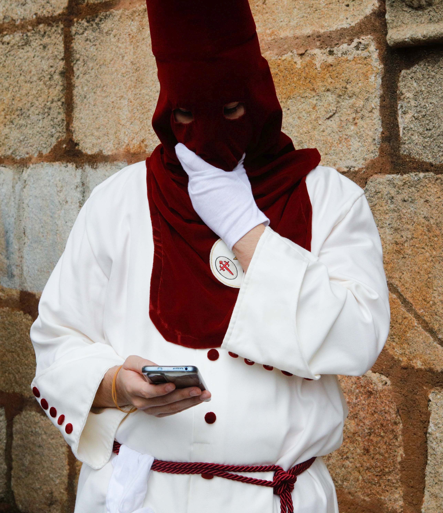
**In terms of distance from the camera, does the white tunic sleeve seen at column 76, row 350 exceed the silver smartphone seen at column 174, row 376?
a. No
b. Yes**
b.

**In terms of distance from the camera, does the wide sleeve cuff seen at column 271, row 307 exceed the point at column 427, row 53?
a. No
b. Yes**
a.

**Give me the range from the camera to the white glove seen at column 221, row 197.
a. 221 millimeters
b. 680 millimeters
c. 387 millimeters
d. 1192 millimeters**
d.

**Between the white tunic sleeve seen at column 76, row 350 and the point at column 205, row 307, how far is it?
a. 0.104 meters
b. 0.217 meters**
b.

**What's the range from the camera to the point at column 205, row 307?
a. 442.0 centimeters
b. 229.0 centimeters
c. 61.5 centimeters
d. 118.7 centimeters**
d.

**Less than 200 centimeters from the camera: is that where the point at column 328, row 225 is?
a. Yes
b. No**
a.

